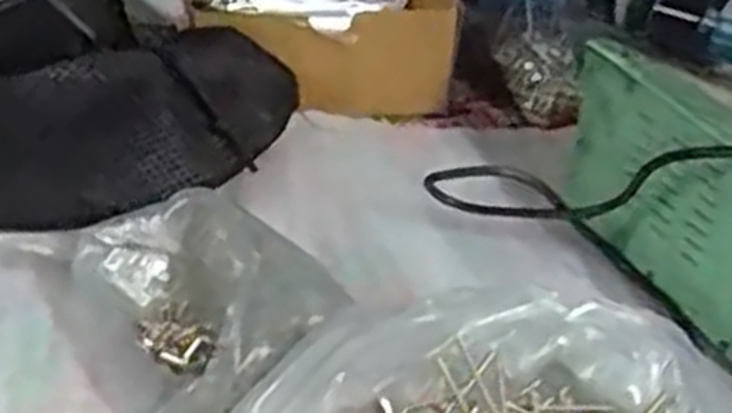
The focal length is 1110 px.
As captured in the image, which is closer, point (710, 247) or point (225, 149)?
point (710, 247)

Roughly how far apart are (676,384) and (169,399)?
0.637 ft

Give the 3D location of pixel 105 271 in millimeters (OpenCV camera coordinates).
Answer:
(-112, 28, 482)

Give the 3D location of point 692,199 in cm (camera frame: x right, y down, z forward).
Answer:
(14.8, -0.3, 49.6)

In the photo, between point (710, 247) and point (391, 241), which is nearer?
point (710, 247)

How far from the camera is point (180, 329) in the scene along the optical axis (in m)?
0.48

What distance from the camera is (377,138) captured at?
638 millimetres

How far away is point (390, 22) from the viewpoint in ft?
2.04

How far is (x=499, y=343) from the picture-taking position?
44.2 centimetres

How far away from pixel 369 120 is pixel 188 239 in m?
0.19

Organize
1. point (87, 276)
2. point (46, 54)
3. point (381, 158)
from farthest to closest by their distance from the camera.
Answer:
1. point (381, 158)
2. point (46, 54)
3. point (87, 276)

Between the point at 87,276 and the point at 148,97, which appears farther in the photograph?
the point at 148,97

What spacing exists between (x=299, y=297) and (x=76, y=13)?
18.5cm

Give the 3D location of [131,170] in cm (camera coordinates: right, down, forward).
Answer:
(-11.3, -1.7, 53.7)

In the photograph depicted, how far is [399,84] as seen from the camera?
64.2 centimetres

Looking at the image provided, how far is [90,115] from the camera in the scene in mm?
536

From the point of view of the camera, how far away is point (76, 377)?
0.45m

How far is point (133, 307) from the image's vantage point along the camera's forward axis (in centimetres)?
47.8

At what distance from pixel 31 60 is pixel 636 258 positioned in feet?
1.00

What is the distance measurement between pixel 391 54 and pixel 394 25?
0.02 m

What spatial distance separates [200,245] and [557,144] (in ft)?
0.81

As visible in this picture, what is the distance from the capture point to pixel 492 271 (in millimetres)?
542

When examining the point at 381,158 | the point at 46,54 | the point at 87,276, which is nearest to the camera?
the point at 87,276
